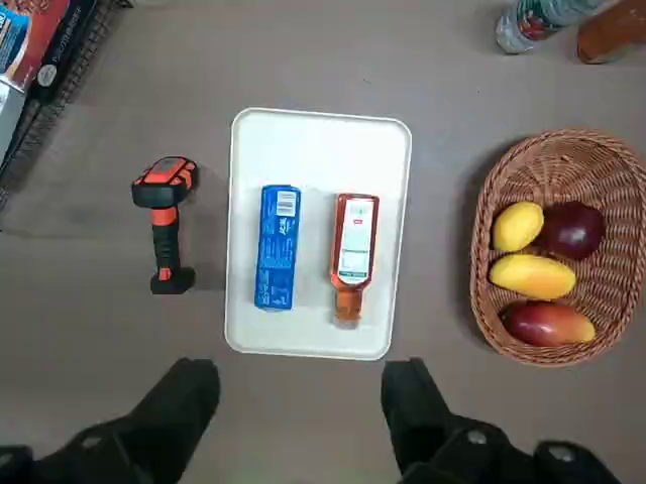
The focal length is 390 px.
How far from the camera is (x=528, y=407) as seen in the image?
0.652 m

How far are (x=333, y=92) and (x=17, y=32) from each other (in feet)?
1.358

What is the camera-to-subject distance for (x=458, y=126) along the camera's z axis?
57.6 centimetres

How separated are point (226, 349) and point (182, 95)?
1.295 ft

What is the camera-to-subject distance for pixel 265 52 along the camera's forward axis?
0.556 m

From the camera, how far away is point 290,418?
0.649 metres

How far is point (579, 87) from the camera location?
568 mm

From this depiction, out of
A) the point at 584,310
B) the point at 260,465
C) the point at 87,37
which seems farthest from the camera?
the point at 260,465

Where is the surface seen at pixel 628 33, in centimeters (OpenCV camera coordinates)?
(38.1, -26.8, 49.0)

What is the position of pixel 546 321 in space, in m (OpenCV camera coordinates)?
(0.325, 0.111, 0.572)

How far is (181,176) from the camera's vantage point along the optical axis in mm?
528

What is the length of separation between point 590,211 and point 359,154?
0.339 m

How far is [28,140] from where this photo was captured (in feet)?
1.881

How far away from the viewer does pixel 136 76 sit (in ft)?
1.837

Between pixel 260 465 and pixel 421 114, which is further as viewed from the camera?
pixel 260 465

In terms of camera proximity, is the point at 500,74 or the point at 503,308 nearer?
the point at 500,74

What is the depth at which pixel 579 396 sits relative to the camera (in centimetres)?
65.0

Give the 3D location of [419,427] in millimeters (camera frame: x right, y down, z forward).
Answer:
(24, 47, 101)

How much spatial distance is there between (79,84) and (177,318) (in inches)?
14.76

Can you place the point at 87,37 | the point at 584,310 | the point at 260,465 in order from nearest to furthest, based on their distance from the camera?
the point at 87,37 < the point at 584,310 < the point at 260,465

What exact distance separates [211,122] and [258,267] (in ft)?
0.741

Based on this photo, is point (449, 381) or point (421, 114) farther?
point (449, 381)

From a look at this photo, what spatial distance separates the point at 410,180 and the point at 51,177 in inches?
21.25
